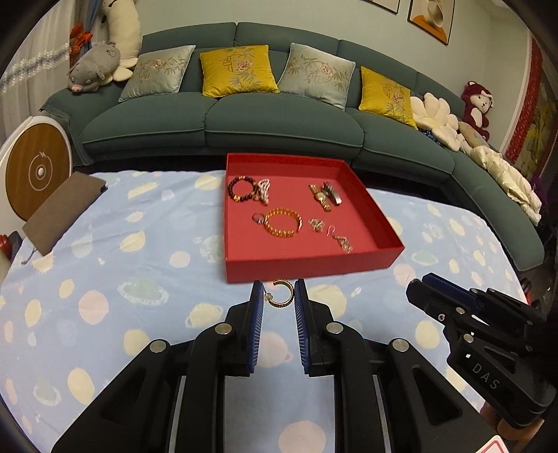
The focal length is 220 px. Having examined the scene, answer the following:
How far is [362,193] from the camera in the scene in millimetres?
370

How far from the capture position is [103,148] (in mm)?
725

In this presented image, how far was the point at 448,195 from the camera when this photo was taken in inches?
41.29

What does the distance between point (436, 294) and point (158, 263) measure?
30.1 cm

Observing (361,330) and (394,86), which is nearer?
(361,330)

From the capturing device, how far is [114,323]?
18.1 centimetres

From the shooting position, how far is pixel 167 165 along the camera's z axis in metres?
1.07

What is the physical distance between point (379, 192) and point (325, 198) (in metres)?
0.16

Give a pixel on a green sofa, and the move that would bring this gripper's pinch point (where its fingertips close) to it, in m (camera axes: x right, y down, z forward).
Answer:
(279, 118), offset (-0.004, -0.520, 0.683)

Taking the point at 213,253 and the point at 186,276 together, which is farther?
the point at 213,253

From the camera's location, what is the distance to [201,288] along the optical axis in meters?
0.24

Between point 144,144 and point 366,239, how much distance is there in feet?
3.13

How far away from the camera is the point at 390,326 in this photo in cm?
23.7

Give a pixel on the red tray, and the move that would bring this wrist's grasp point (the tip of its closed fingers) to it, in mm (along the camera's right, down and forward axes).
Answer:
[369,208], offset (154, -79, 220)

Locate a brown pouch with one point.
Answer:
(59, 212)

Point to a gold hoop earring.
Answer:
(279, 294)

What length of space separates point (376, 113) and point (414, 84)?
0.67 metres

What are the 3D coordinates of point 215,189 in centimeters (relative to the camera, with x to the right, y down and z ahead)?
(-11.6, -8.0, 36.8)

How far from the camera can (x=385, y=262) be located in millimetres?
285

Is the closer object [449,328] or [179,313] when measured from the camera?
[449,328]

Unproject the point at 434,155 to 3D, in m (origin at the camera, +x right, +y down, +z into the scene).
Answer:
(0.869, -0.447, 0.937)
